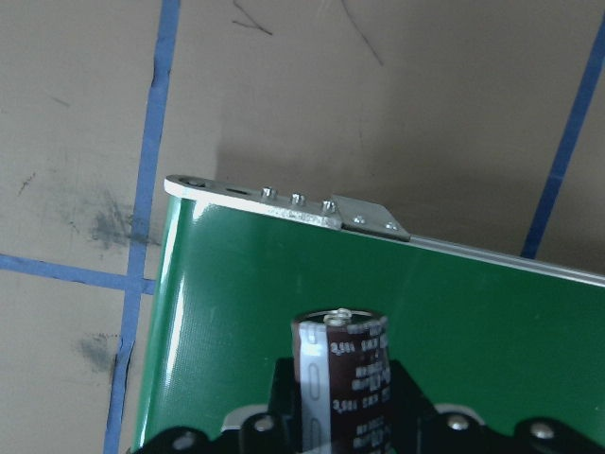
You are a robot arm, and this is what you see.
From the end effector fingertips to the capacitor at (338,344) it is 0.047 meters.
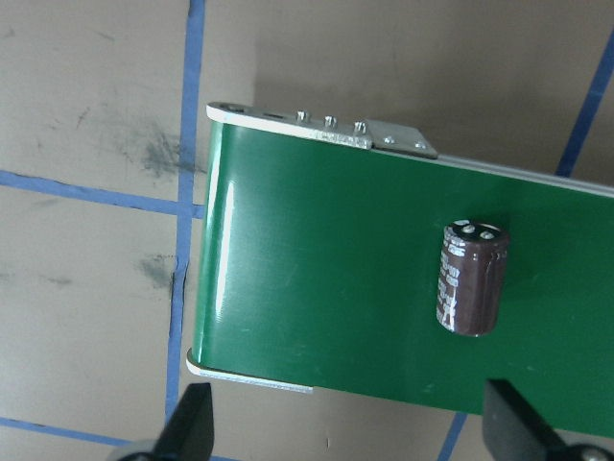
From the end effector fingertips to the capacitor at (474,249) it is 0.095 meters.
